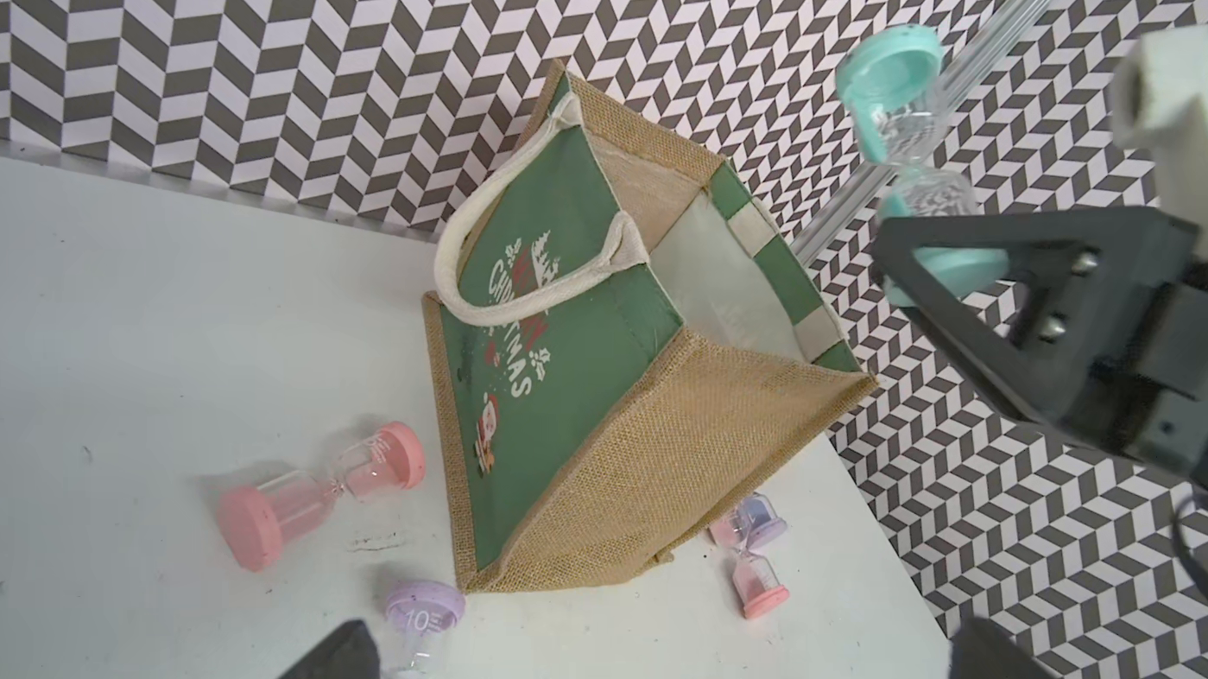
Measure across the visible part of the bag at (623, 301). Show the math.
Real size ≈ 31.4 cm
Edge pixels: (442, 448), (751, 199)
Apparent size = √((751 − 442)² + (448 − 199)²) = 397 px
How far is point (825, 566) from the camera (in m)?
0.609
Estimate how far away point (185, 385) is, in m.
0.355
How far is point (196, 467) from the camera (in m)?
0.330
